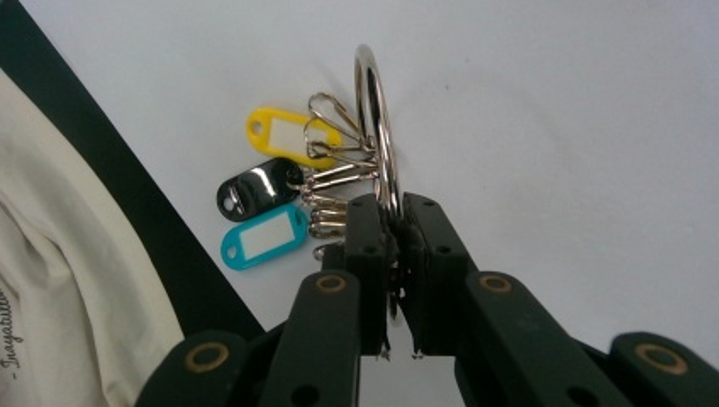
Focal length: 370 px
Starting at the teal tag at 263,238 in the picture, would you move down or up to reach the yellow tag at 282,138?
up

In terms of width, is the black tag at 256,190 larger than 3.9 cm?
nope

